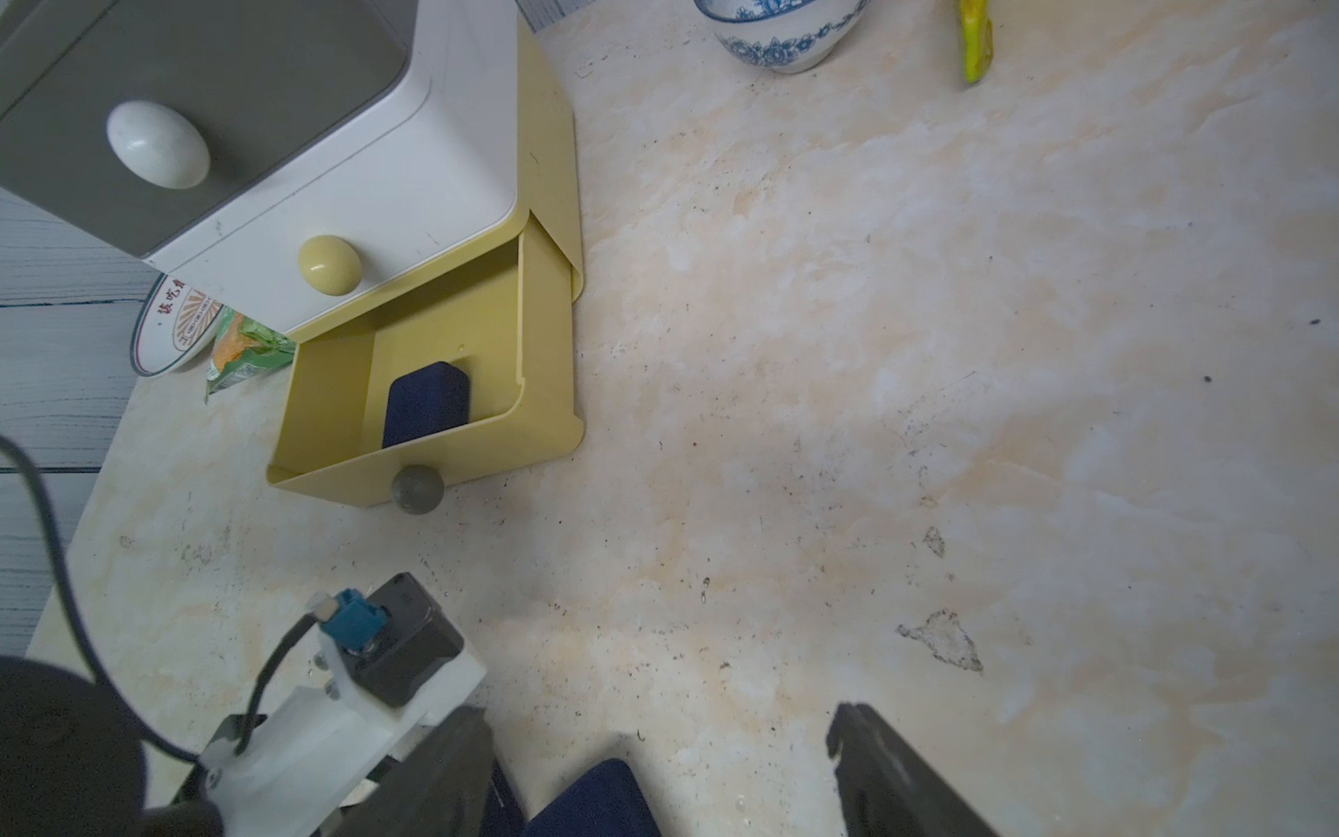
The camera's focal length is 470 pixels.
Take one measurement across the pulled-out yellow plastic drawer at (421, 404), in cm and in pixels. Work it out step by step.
True span ~ 21.3 cm
Edge pixels: (274, 485), (571, 323)
Span in the image = sqrt((571 - 274)**2 + (485 - 323)**2) = 338 px
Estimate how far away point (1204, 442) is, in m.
0.175
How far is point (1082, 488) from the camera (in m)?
0.185
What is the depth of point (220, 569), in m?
0.380
